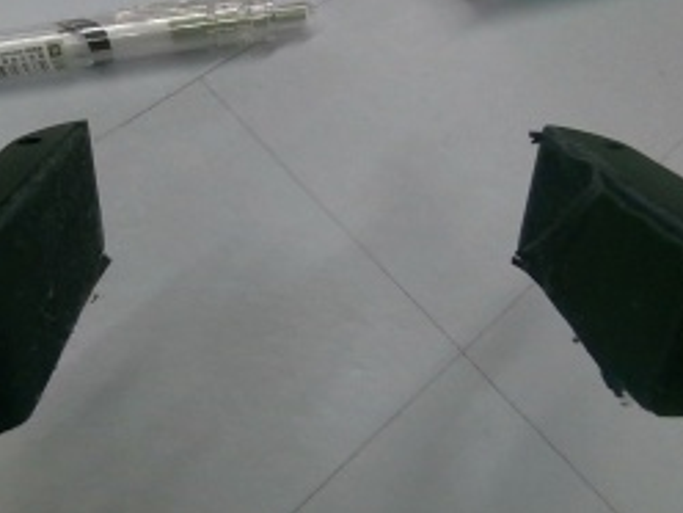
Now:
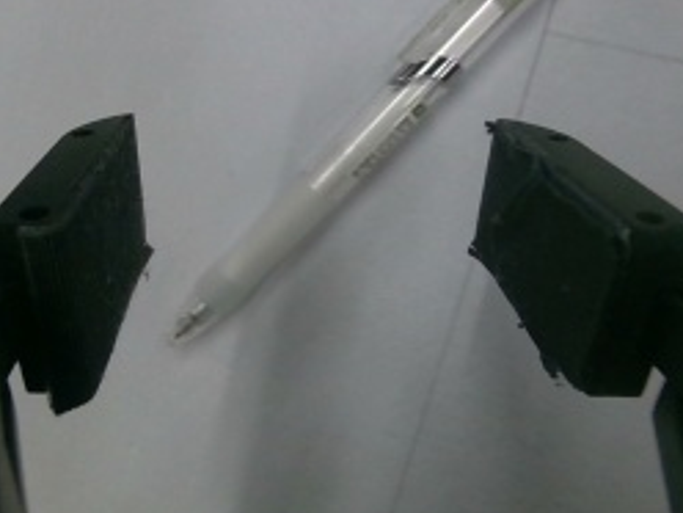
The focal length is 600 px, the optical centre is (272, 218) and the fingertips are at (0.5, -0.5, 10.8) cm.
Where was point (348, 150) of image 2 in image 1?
out of view
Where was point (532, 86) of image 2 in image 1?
[159, 106]
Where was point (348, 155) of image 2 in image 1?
out of view
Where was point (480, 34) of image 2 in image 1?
[141, 35]
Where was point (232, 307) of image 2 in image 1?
out of view
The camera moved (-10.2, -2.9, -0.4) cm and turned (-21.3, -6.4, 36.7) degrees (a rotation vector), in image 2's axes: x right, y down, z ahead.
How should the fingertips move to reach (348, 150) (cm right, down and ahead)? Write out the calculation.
Same point in image 1: out of view, so can't triangulate
Estimated depth ≈ 14.1 cm
Right of the camera = (x - centre x) * depth / focal length = (348 - 272) * 14.1 / 600 = 1.8 cm
Down from the camera = (y - centre y) * depth / focal length = (150 - 218) * 14.1 / 600 = -1.6 cm
From the fingertips = (right, down, depth) - fingertips = (1.8, -1.6, 14.1) - (0.5, -0.5, 10.8) = (1.3, -1.1, 3.3) cm
Would the fingertips close on that exact spot? no
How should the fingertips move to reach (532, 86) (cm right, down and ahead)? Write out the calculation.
Same point in image 1: (159, 106)
Lens distortion: small
With the camera's turn undone = (159, 106) rotated by (21.3, 6.4, -36.7) degrees = (91, -48)
Shift in x = 91 - 532 = -441 px
Pixels from centre = 91 - 272 = -181 px
Depth = (focal length * move right - pixels from centre * move ahead) / shift = (600 * (-10.2) - (-181) * (-0.4)) / (-441) = (-6120 - 72.4) / (-441) = -6192.4 / (-441) = 14.0 cm
Right of the camera = (x - centre x) * depth / focal length = (532 - 272) * 14.0 / 600 = 6.1 cm
Down from the camera = (y - centre y) * depth / focal length = (86 - 218) * 14.0 / 600 = -3.1 cm
From the fingertips = (right, down, depth) - fingertips = (6.1, -3.1, 14.0) - (0.5, -0.5, 10.8) = (5.6, -2.6, 3.2) cm
Would the fingertips close on that exact spot? no
